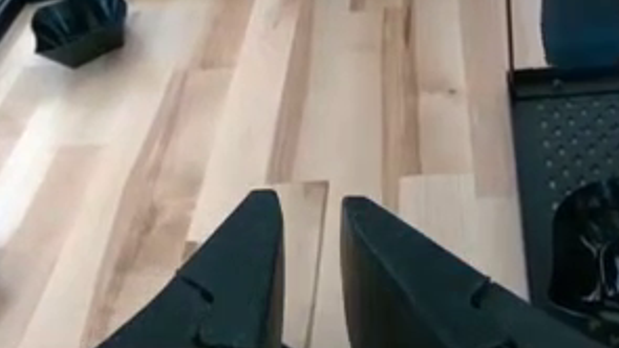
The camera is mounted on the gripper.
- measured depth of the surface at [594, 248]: 353 mm
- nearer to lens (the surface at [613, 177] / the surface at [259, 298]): the surface at [259, 298]
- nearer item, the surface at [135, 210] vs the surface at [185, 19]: the surface at [135, 210]
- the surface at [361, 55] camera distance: 516 mm
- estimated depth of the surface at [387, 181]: 427 mm
